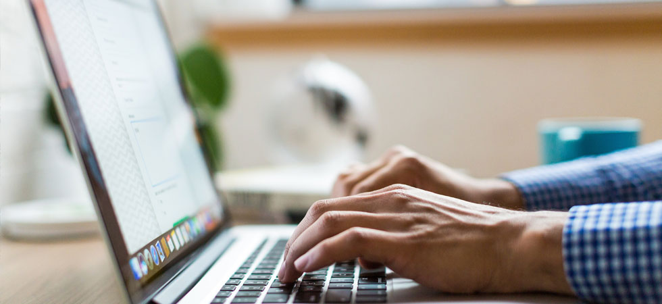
**Question:** Estimate the real-world distance between the teal ceramic mug at pixel [585, 136] and the point at [657, 223]. In m, please. Return JSON.
**Answer:** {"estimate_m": 0.286}

**Question:** Which is the more faraway one, the teal ceramic mug at pixel [585, 136] or the point at [657, 223]? Return JSON.
**Answer:** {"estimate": "teal ceramic mug at pixel [585, 136]"}

**Question:** the camera and the point at [301, 163] less than 2m apart? Return JSON.
**Answer:** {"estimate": true}

**Question:** What's the distance from my viewpoint to the point at [417, 214] (m)? Return JSON.
**Answer:** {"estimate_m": 0.466}

**Question:** how about the point at [1, 23], is it farther than 0.4m from the camera
Return JSON.
**Answer:** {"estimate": true}

